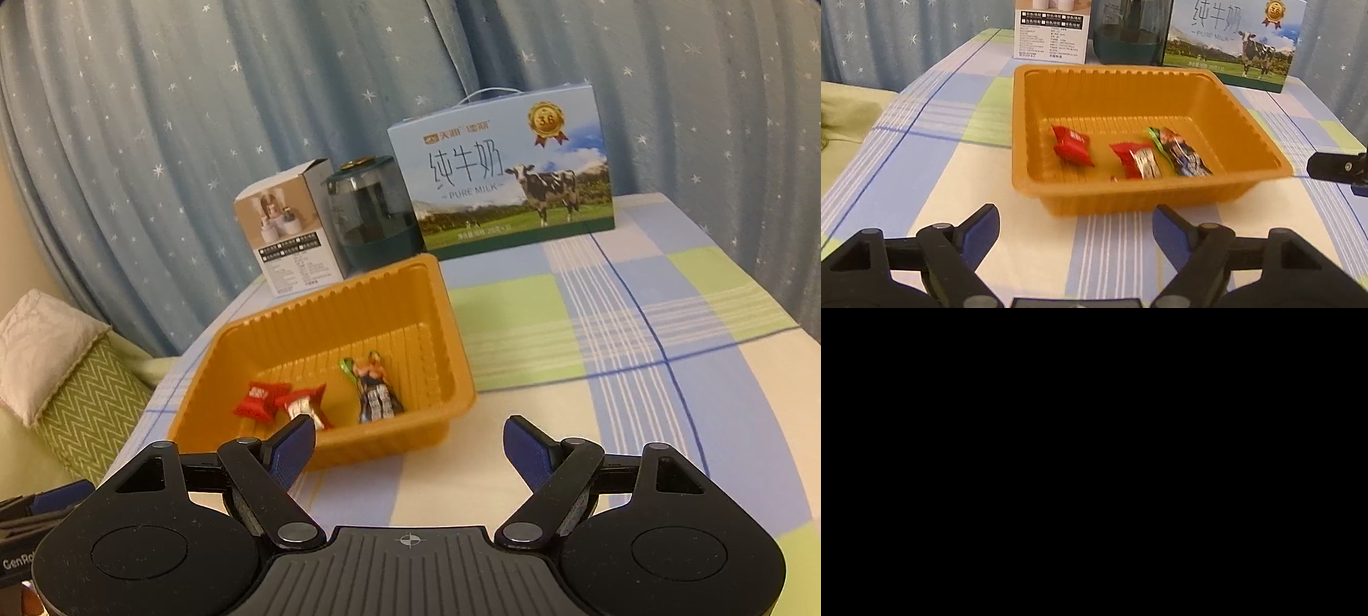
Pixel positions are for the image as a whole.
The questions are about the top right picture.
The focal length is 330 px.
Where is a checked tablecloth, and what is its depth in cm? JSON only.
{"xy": [954, 160], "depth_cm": 35.0}
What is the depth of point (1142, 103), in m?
0.437
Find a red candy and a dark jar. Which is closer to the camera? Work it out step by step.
Red candy: at (1071, 145), depth ~ 34.1 cm
Dark jar: at (1131, 23), depth ~ 53.8 cm
Comparison: 34.1 < 53.8
Closer: red candy
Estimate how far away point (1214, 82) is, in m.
0.418
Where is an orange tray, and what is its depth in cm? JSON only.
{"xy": [1121, 80], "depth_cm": 42.0}
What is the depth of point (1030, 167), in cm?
27.5
